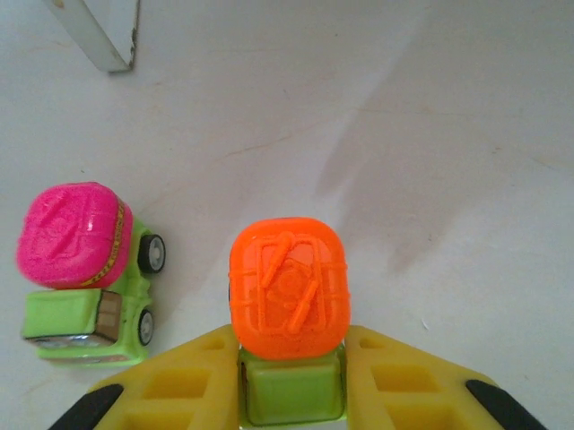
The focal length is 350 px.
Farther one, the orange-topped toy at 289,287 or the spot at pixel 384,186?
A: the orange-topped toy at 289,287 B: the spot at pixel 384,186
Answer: B
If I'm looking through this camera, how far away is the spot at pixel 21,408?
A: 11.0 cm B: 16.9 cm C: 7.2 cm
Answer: A
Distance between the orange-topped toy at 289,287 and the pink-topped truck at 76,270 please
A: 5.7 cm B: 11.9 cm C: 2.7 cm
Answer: A
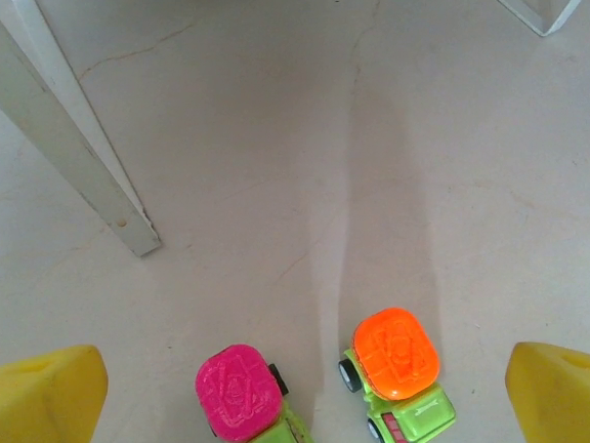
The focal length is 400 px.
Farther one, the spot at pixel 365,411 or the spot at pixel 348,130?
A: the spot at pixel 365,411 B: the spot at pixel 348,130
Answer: B
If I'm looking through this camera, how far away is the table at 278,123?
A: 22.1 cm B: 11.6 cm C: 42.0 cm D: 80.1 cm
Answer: A
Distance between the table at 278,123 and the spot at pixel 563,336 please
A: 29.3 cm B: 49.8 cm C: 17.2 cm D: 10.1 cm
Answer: C
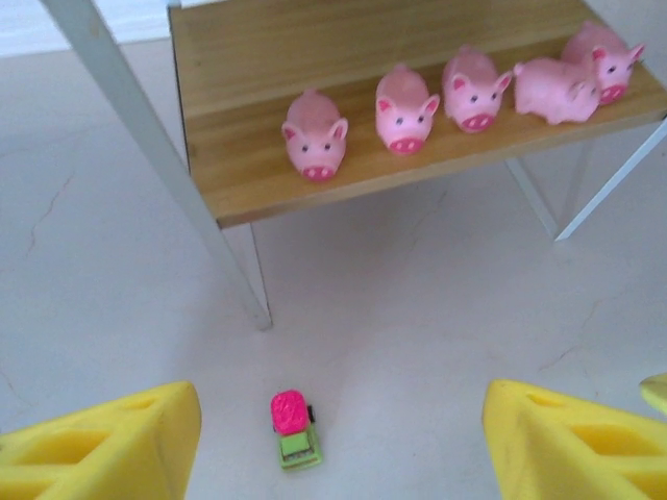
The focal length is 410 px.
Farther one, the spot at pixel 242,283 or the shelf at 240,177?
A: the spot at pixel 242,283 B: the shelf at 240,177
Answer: A
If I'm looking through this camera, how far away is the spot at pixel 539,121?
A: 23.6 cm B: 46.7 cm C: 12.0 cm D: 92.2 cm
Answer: A
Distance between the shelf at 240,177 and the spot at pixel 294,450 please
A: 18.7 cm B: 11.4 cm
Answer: A
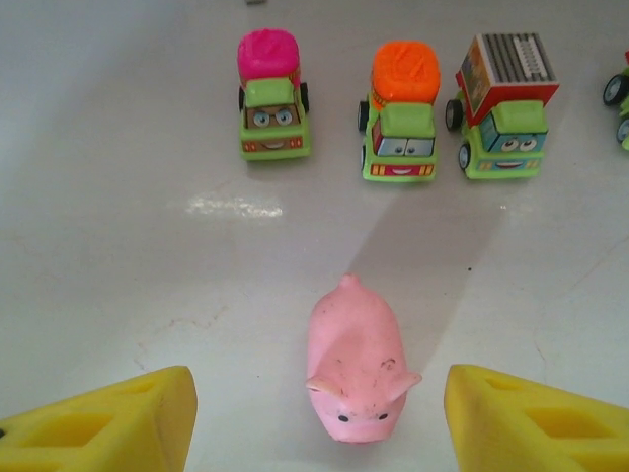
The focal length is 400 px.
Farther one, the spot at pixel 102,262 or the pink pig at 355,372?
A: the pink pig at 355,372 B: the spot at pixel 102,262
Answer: B
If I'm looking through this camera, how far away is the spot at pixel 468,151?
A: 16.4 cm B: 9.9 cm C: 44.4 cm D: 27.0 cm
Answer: A
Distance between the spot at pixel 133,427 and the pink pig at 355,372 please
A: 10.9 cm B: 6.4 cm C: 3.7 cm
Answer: B
